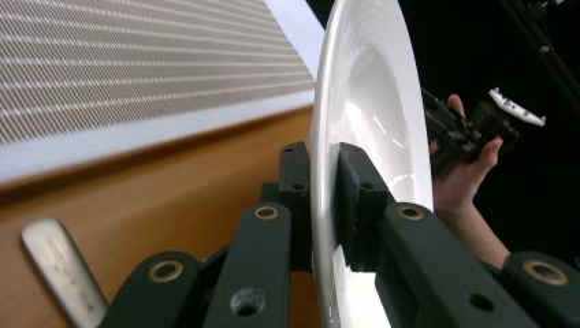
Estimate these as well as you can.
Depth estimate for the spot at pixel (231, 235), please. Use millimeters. around 168 millimetres
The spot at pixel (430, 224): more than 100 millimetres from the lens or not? no
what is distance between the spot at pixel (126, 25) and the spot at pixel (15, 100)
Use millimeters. around 92 millimetres
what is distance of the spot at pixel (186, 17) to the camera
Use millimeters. around 246 millimetres
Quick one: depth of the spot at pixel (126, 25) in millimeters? around 191 millimetres
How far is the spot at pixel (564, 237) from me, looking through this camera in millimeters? around 1036 millimetres
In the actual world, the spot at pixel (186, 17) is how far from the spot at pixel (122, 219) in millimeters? around 188 millimetres
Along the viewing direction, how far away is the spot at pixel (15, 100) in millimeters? around 124 millimetres
